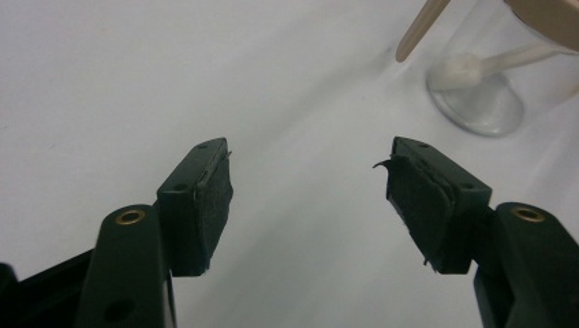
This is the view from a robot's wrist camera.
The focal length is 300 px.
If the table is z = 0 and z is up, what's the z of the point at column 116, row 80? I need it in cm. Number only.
0.0
